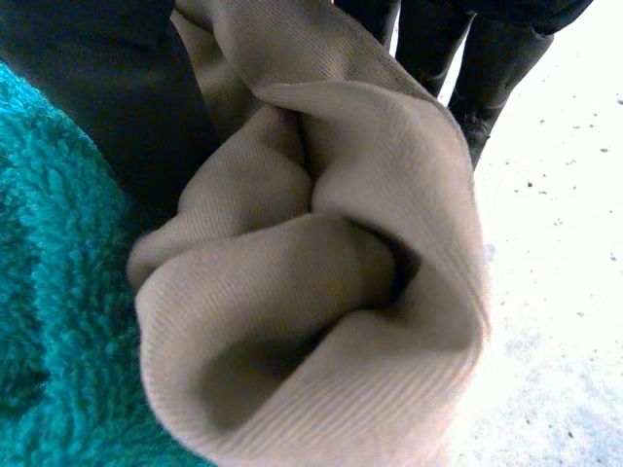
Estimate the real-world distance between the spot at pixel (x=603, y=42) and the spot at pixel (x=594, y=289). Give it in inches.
13.6 in
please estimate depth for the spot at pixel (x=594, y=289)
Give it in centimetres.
48.7 cm
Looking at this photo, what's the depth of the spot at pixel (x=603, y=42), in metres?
0.531 m
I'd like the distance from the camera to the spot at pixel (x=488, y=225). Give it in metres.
0.514 m
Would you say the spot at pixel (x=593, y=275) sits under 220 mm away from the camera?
no
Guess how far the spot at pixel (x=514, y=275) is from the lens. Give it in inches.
19.7 in
